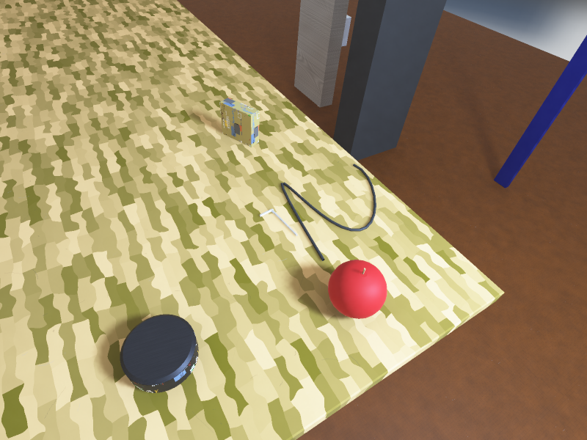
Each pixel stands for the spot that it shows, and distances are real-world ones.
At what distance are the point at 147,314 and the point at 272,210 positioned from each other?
261 millimetres

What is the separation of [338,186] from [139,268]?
0.383m

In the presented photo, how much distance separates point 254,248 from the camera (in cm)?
55.8

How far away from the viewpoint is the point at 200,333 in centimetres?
45.6

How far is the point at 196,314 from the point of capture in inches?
18.65

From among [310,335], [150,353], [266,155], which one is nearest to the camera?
[150,353]

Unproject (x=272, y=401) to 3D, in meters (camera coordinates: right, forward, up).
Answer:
(-0.025, 0.406, -0.213)

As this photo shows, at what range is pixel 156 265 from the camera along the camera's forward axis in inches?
20.61

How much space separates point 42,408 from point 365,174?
2.010 feet

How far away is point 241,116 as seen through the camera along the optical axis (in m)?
0.707

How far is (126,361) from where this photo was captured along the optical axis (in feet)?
1.281

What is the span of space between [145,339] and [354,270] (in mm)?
270

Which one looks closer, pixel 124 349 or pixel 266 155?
pixel 124 349

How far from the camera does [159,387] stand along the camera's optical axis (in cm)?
38.8

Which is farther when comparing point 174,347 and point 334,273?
point 334,273

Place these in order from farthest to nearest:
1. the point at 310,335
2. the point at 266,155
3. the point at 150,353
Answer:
the point at 266,155 > the point at 310,335 > the point at 150,353

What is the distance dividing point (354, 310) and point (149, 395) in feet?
0.867

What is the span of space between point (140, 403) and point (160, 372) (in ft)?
0.157

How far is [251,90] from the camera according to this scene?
923 mm

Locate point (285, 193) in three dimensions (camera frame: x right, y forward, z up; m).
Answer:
(-0.014, 0.647, 0.050)

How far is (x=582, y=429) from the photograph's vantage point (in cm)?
123.0

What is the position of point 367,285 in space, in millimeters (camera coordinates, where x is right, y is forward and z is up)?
(94, 441, -84)

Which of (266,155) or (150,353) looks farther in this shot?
(266,155)
